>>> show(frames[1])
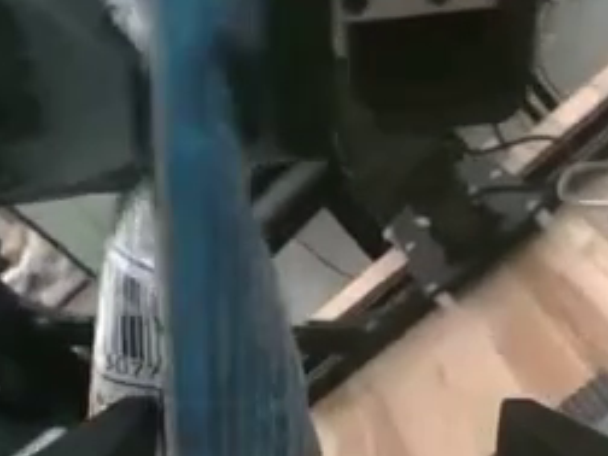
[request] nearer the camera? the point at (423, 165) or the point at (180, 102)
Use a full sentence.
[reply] Between the point at (423, 165) and the point at (180, 102), the lens is nearest to the point at (180, 102).
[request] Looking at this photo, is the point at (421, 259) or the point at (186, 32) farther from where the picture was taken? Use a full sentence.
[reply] Looking at the point at (421, 259) and the point at (186, 32), the one further back is the point at (421, 259).
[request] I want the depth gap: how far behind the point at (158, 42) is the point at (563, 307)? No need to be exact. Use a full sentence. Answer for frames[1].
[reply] The point at (563, 307) is more remote from the camera than the point at (158, 42) by 486 mm.
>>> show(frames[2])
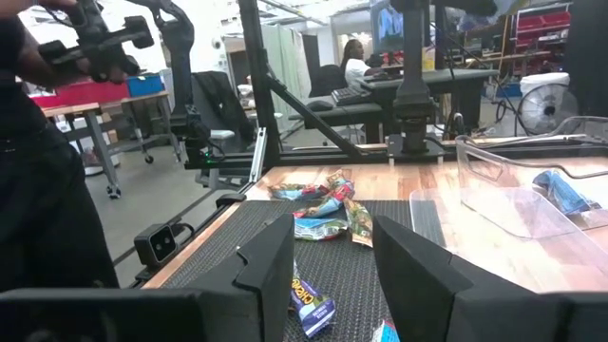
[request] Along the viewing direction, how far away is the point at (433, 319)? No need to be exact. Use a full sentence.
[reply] The point at (433, 319) appears at a camera distance of 67 mm.
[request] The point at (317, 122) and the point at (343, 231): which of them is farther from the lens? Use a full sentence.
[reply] In terms of distance to the camera, between the point at (317, 122) and the point at (343, 231) the larger belongs to the point at (317, 122).
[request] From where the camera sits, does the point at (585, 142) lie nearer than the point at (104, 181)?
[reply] yes
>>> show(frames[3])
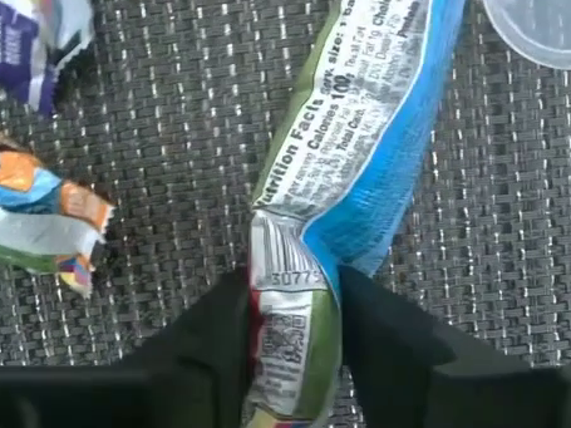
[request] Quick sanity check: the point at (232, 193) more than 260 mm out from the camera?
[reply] no
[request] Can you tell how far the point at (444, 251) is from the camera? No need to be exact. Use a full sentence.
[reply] Judging by eye, the point at (444, 251) is 118 mm from the camera.
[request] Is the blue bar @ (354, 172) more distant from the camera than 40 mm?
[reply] yes
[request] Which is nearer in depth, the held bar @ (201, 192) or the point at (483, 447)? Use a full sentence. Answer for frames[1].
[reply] Of the point at (483, 447) and the held bar @ (201, 192), the one nearer the lens is the held bar @ (201, 192).
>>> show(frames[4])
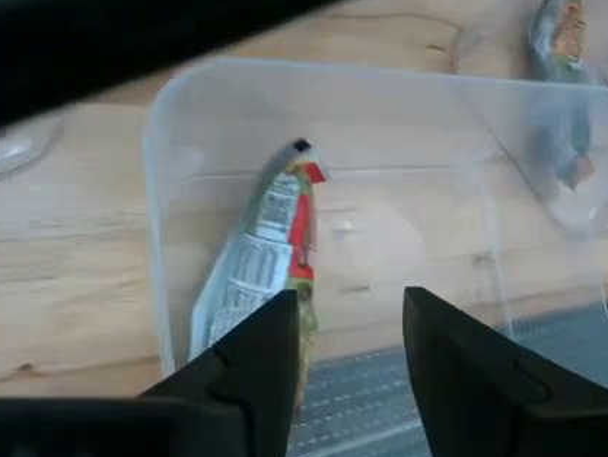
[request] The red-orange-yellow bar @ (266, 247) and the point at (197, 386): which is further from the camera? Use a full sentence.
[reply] As for the red-orange-yellow bar @ (266, 247) and the point at (197, 386), the farther away is the red-orange-yellow bar @ (266, 247).
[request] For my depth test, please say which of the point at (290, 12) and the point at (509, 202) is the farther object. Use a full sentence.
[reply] In this photo, of the point at (290, 12) and the point at (509, 202), the more distant one is the point at (509, 202).
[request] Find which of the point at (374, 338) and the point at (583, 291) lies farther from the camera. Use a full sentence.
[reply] Of the point at (374, 338) and the point at (583, 291), the more remote from the camera is the point at (583, 291).
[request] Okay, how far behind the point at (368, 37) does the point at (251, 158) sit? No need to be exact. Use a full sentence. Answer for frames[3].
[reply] The distance from the camera to the point at (251, 158) exceeds that to the point at (368, 37) by 21 mm.
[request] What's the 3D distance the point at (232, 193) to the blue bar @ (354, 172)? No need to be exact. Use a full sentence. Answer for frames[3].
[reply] A string stretched from the point at (232, 193) to the blue bar @ (354, 172) would measure 36 mm.
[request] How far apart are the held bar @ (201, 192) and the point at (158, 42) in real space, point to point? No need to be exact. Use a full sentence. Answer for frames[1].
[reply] distance from the held bar @ (201, 192) to the point at (158, 42) is roughly 18 mm
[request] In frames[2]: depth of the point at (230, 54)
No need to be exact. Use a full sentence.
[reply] The point at (230, 54) has a depth from the camera of 4744 mm.
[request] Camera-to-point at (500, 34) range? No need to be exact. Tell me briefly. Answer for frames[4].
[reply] The depth of the point at (500, 34) is 280 mm.
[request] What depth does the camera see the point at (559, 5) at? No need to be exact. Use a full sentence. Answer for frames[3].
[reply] The distance from the camera to the point at (559, 5) is 111 mm.
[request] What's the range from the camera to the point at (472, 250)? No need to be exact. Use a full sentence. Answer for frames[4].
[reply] The camera sees the point at (472, 250) at a depth of 245 mm.
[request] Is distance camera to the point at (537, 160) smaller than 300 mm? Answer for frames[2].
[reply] no
